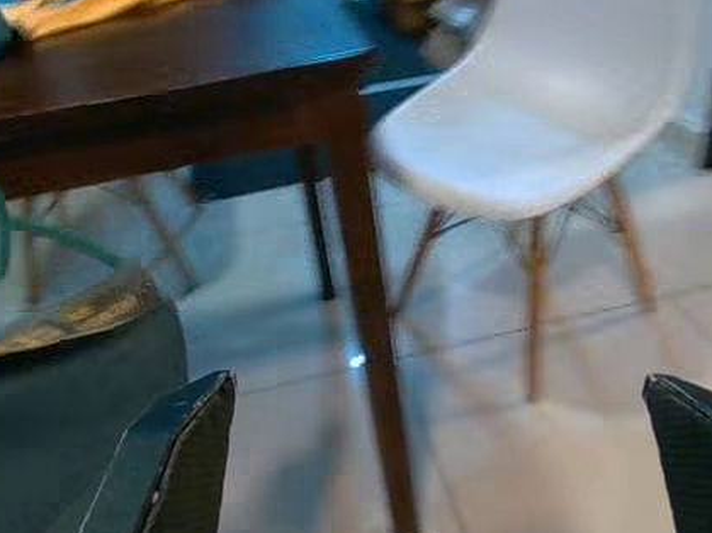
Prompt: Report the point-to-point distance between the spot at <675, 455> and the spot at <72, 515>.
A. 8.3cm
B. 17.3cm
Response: A

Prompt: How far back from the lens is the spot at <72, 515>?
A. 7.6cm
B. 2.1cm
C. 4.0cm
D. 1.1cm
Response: A

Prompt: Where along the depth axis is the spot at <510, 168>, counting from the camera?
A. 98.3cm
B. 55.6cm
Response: A

